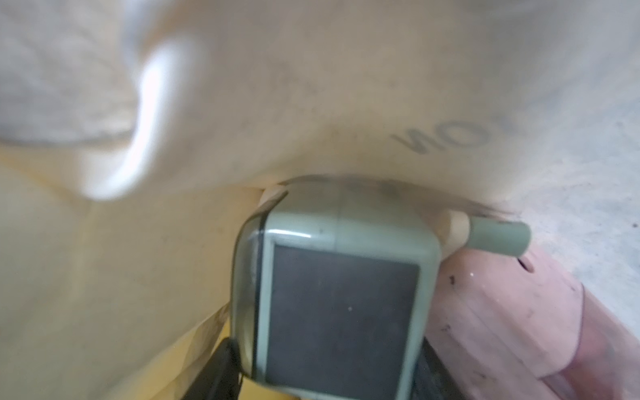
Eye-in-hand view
**please estimate depth for point (415,394)
I need it in meters. Digits only.**
0.078

**From where the camera stands, is point (272,257) or point (576,268) closer?**
point (272,257)

**If I'm looking through this camera, how far away is point (591,290) in meters? Digits only.**
0.130

**How far from point (576,268) is point (415,394) in meters? Digits only.**
0.109

